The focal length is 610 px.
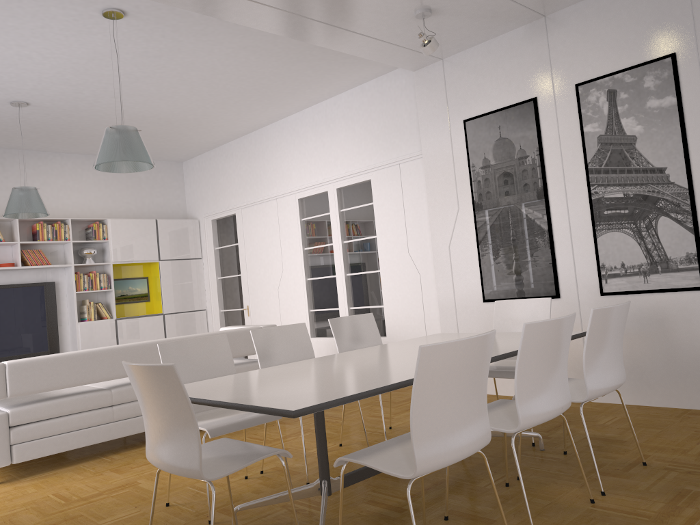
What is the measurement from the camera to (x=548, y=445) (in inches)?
156

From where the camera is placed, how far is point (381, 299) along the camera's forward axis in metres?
7.06

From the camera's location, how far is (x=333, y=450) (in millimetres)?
4345

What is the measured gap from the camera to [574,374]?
5167 mm

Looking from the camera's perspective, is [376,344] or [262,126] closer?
[376,344]

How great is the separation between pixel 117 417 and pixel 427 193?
3.58 metres

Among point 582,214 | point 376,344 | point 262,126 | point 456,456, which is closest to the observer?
point 456,456

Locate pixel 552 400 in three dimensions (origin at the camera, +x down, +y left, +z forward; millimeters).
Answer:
(693, -927, 2781)

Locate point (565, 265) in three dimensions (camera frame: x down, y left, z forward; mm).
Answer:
(135, -1850, 5199)

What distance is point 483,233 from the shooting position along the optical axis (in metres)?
5.77

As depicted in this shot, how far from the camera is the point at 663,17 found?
458cm

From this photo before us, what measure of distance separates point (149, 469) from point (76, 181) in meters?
5.94

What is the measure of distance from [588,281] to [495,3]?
2410 millimetres

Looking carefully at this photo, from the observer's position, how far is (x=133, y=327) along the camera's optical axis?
893 centimetres

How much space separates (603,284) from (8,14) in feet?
17.0

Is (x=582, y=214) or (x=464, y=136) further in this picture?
(x=464, y=136)

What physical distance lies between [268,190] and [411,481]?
263 inches

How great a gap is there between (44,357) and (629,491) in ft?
13.2

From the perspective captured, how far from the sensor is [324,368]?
3.31m

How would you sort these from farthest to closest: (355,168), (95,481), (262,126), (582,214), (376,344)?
(262,126), (355,168), (582,214), (376,344), (95,481)

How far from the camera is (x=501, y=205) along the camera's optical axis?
18.4ft

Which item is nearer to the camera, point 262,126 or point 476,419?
point 476,419

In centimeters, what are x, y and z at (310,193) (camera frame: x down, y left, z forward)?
(-73, 51, 785)
